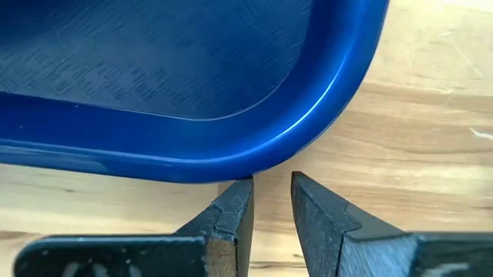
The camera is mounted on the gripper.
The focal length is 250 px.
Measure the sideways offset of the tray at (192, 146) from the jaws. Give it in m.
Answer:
0.033 m to the left
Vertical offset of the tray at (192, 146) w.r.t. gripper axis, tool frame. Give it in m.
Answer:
0.019 m up
